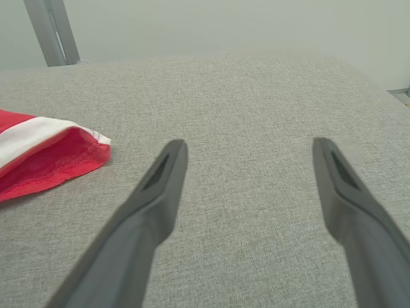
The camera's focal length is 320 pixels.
Q1. Relative to the camera, is the surface at (360, 80) farther off than the surface at (353, 126)?
A1. yes

Q2. Could you figure out which of the surface at (380, 58) and the surface at (193, 174) is farther away?
A2. surface at (380, 58)

Q3. Give the depth of the surface at (229, 206) relative to the camera. (in cm) Round it. Number only.
A3. 24

Q4. What's the depth of the surface at (268, 132) in this frame, in cm? Round it. Number only.
A4. 30

Q5. Now find how far the surface at (380, 58) is from the surface at (360, 80). (in cm) Round it. Number only.
A5. 55

Q6. I'd like the distance from the camera to the surface at (400, 192). (in cm) Round it. Number only.
A6. 24

Q7. What is the distance between the surface at (268, 132) and the surface at (193, 174), measured point to point, in cm? Round it. Number only.
A7. 9

